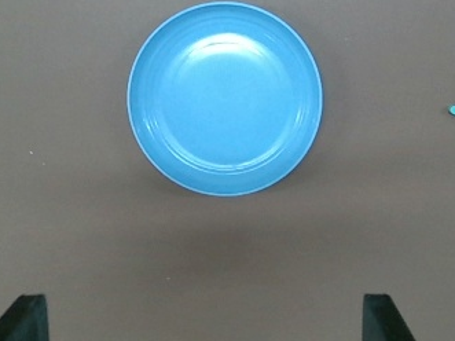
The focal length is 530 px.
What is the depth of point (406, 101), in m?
0.563
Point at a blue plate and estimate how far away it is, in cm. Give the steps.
Location: (223, 99)
Edges: (127, 99), (323, 99)
Span in the image = 323 − 127 = 196 px
Real span ≈ 19.8 cm
Distance from the camera = focal length × real span ÷ span in the image = 530 × 19.8 ÷ 196 = 53.5 cm
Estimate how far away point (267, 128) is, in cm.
55.8
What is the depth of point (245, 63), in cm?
55.2
